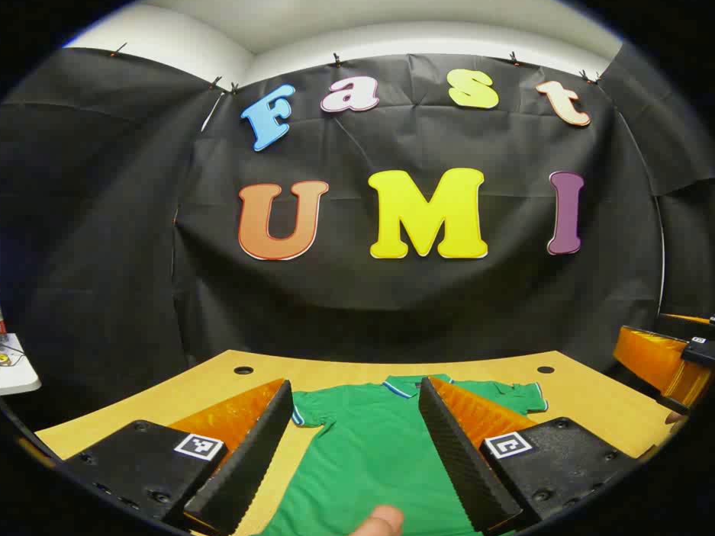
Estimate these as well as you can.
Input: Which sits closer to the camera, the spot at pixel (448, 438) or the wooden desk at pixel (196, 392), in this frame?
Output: That would be the spot at pixel (448, 438).
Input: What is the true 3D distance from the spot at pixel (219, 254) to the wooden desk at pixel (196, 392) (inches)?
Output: They're about 21.6 in apart.
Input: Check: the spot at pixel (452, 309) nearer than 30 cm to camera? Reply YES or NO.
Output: NO
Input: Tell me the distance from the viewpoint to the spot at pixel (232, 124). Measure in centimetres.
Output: It's about 80.3 cm away.
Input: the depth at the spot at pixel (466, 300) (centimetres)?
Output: Roughly 63.8 cm.
